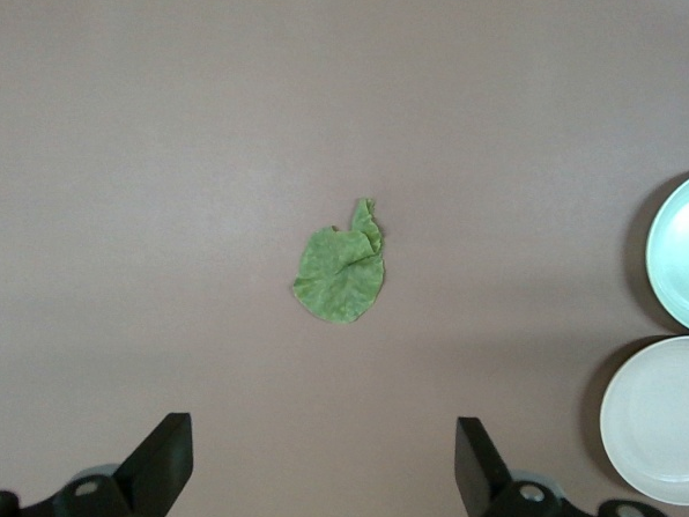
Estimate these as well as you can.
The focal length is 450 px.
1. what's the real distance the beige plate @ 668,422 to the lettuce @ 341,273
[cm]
Straight line: 42.4 cm.
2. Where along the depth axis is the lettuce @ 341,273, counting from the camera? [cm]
About 53.8 cm from the camera.
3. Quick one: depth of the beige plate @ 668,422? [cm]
Roughly 51.2 cm from the viewpoint.
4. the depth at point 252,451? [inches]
The camera is 22.0 in from point 252,451.
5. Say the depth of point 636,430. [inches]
Roughly 20.3 in from the viewpoint.
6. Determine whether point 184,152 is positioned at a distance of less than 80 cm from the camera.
Yes.
